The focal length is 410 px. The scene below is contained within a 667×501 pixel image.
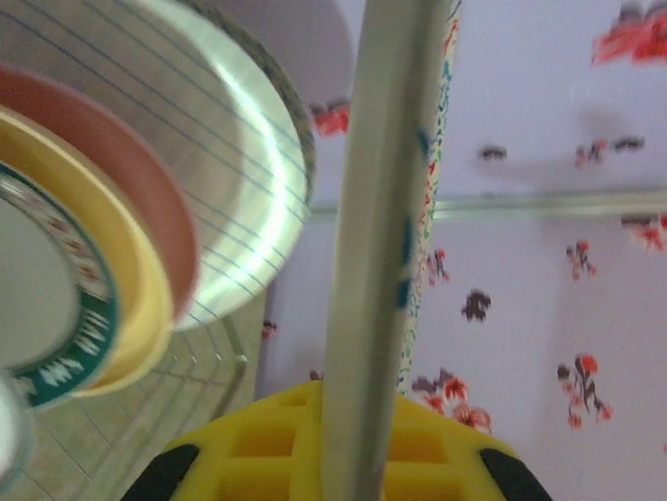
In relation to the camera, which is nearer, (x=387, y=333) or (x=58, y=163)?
(x=387, y=333)

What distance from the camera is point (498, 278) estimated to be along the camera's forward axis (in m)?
0.741

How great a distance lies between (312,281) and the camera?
0.836 m

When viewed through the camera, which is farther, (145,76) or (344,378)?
(145,76)

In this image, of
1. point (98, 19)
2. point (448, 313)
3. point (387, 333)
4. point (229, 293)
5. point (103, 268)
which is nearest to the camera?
point (387, 333)

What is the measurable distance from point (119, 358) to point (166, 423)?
1.026 feet

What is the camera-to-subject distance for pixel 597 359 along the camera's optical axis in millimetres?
667

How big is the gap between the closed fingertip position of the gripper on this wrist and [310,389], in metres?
0.013

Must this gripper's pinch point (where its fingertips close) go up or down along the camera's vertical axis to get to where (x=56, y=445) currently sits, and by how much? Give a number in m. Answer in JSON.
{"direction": "down", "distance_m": 0.149}

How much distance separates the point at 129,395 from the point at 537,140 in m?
0.619

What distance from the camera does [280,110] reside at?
0.278 m

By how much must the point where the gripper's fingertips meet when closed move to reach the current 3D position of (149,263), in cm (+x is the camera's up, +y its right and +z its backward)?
(2.3, -9.7, -11.6)

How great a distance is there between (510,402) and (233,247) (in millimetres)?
577

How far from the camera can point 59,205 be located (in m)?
0.190

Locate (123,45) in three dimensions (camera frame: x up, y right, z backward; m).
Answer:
(0.123, -0.127, -0.244)

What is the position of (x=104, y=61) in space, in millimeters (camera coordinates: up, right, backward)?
(115, -139, -247)

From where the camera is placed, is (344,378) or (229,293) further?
(229,293)

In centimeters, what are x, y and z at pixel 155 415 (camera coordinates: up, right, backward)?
(-20.2, -21.7, -49.7)

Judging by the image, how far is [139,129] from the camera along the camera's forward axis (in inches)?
10.69

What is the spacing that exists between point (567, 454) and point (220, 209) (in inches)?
26.24

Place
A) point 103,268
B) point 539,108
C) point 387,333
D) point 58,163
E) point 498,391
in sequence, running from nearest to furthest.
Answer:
point 387,333, point 58,163, point 103,268, point 539,108, point 498,391

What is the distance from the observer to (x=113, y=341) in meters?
0.233

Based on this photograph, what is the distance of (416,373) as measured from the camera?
0.735 meters

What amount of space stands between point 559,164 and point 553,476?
1.607 ft

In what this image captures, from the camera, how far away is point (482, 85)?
1.565ft

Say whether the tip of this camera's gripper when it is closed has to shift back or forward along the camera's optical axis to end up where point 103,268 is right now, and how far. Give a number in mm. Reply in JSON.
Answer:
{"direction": "forward", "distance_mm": 117}

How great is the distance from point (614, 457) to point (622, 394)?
0.318 ft
